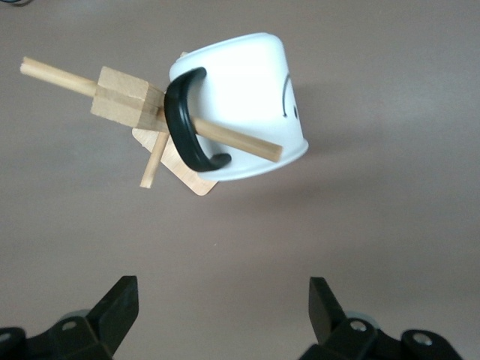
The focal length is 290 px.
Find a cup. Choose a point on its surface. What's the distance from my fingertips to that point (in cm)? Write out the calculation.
Where the fingertips would meet: at (224, 293), depth ≈ 16.4 cm
Cup: at (232, 84), depth ≈ 18.2 cm
Ahead = object depth - fingertip depth = 18.2 - 16.4 = 1.8 cm
Right of the fingertips ≈ 0.4 cm
Down from the fingertips ≈ -12.4 cm
Distance = sqrt(ahead^2 + right^2 + down^2) = sqrt(1.8^2 + 0.4^2 + (-12.4)^2) = 12.5 cm
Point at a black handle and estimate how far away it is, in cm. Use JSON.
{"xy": [178, 123], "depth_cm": 16.2}
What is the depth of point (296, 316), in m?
0.529
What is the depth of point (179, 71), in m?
0.188
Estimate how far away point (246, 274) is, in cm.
51.7
